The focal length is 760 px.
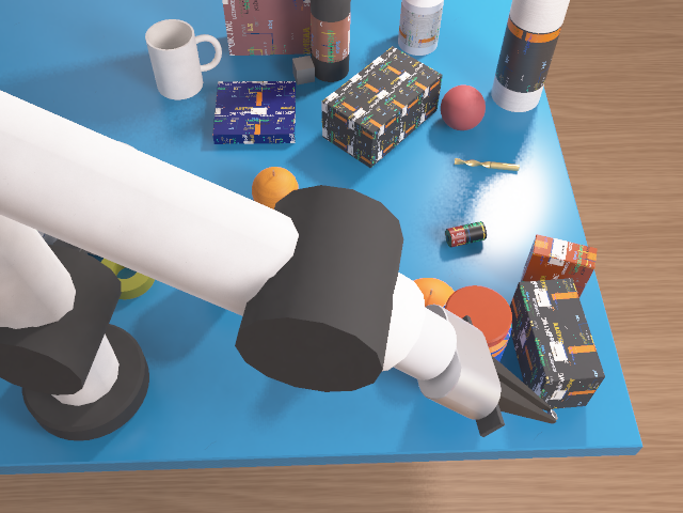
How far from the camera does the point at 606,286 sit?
2024 mm

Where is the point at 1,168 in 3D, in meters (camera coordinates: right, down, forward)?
(-0.226, -0.059, 0.503)

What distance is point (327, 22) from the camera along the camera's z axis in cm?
111.3

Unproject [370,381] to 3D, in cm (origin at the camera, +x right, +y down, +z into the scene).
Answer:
(2.1, 9.0, 54.5)

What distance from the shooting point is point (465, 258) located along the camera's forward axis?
1012 millimetres

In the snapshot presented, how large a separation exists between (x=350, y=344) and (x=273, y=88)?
0.741 m

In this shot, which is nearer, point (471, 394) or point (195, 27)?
point (471, 394)

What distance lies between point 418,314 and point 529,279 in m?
0.427

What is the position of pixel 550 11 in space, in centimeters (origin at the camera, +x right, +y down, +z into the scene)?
(28.2, -33.1, 102.1)

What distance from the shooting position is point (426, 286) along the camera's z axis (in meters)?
0.899

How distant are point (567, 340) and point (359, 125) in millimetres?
411

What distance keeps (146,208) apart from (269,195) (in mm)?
498

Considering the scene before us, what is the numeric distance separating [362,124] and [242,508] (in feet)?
3.278

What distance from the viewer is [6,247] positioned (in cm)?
64.0

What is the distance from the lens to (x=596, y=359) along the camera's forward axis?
0.839 meters

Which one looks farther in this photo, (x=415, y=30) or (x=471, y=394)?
(x=415, y=30)

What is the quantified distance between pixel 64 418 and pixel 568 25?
2.343 m

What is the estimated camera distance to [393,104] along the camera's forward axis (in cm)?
107.5

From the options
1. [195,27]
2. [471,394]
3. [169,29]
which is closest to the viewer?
[471,394]

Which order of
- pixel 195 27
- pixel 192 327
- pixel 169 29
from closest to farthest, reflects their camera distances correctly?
pixel 192 327, pixel 169 29, pixel 195 27

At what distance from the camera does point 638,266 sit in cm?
206.4

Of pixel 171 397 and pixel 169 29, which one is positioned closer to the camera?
pixel 171 397

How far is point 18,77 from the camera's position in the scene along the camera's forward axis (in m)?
1.203
